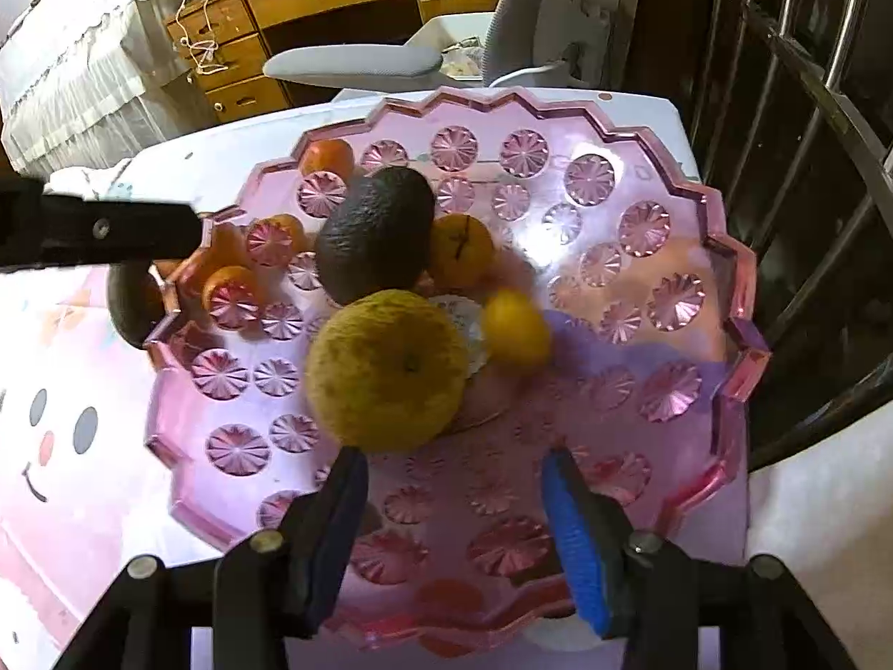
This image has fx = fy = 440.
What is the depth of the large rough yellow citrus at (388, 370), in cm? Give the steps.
Physical size ≈ 6.3 cm
Opposite edges: (310, 350), (462, 390)
Apparent size = √((462 − 310)² + (390 − 350)²) = 157 px
Depth = focal length × physical size / apparent size = 440 × 6.3 / 157 = 17.7 cm
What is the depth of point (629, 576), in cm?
6.9
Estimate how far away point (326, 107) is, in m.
0.39
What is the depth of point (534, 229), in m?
0.24
